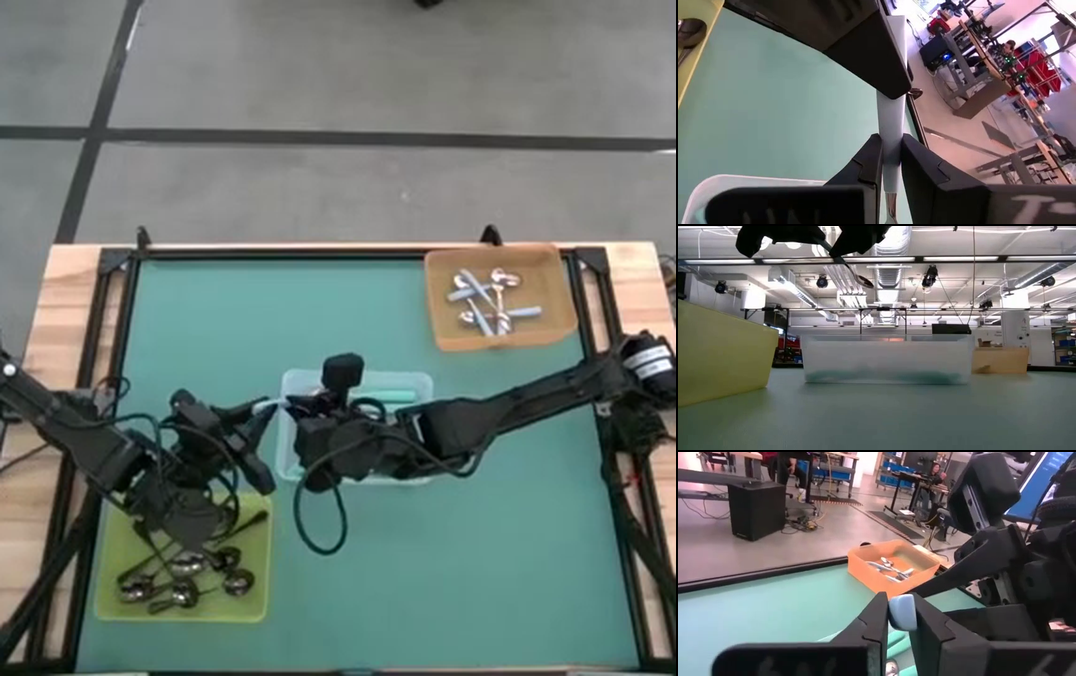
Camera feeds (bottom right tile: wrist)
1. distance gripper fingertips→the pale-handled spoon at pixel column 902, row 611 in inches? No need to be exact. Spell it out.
One inch
